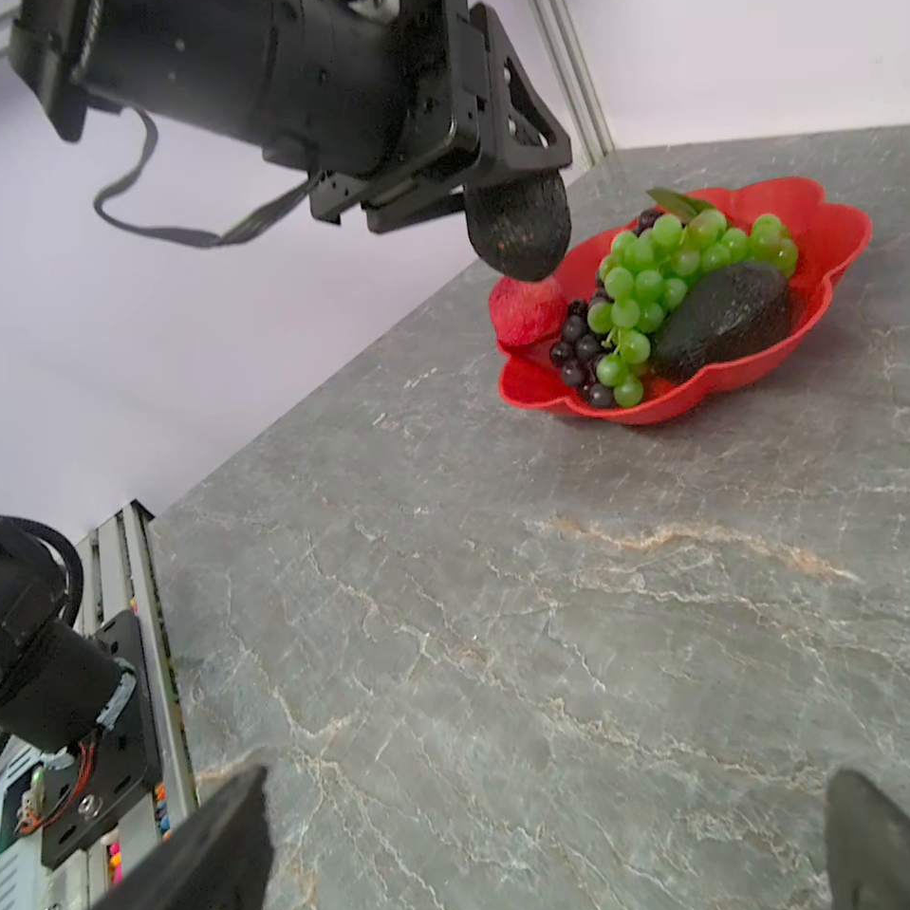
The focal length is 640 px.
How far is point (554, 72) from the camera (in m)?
0.841
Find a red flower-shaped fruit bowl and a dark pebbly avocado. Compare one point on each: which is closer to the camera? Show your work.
Red flower-shaped fruit bowl: at (828, 231), depth: about 40.8 cm
Dark pebbly avocado: at (733, 317), depth: about 36.4 cm
Depths: 36.4 < 40.8
Closer: dark pebbly avocado
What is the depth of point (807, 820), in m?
0.223
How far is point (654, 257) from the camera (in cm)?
40.7
